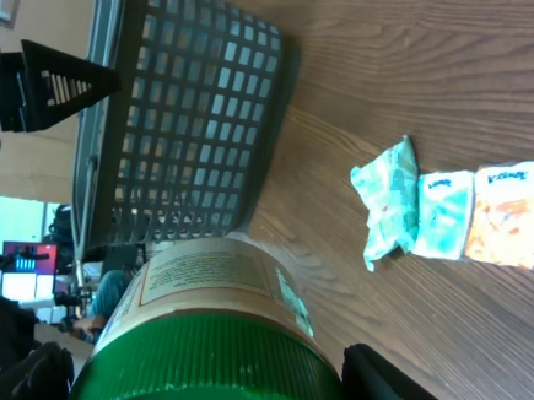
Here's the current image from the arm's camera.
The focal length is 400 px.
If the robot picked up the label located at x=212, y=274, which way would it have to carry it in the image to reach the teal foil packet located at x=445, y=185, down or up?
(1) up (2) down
(1)
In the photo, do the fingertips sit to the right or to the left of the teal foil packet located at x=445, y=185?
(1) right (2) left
(2)
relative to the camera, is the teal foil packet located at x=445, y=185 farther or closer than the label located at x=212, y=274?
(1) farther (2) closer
(1)
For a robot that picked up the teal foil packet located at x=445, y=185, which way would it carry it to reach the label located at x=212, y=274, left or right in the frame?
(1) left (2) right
(1)
